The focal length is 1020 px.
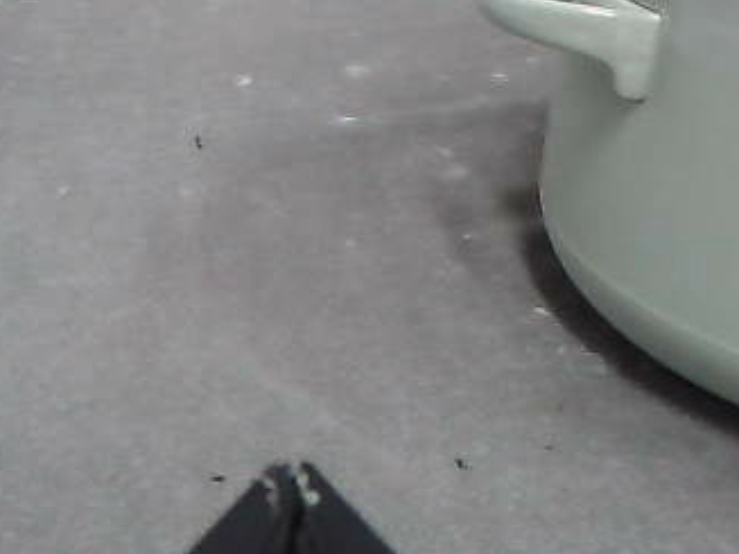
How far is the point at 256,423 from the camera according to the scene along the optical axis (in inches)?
13.04

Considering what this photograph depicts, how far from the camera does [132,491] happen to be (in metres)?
0.304

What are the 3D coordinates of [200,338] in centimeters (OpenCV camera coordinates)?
(-6.2, 2.2, 37.1)

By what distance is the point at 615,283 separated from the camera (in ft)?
1.074

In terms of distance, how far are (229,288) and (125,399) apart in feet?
0.243

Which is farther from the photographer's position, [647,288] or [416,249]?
[416,249]

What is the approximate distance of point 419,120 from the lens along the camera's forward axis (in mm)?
533

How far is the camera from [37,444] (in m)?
0.322

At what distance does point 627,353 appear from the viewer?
1.182 ft

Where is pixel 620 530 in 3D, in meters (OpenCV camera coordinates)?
(0.070, 0.071, 0.292)

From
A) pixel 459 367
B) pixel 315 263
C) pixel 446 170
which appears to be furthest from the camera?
pixel 446 170

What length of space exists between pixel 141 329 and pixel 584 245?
16.2 cm

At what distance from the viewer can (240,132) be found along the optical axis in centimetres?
52.7

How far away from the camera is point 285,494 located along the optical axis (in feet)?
0.389

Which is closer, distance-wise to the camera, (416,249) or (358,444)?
(358,444)

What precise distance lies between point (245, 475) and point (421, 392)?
6.9 cm

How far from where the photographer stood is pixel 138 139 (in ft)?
1.712

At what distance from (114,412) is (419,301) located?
12.3cm

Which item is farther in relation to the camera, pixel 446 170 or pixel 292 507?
pixel 446 170

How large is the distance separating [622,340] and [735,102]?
0.381 ft

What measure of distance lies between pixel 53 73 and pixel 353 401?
1.180 feet

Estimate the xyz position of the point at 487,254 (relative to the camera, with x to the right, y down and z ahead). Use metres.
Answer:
(0.047, -0.009, 0.419)

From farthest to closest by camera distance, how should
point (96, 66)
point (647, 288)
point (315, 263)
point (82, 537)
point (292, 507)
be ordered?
point (96, 66)
point (315, 263)
point (647, 288)
point (82, 537)
point (292, 507)
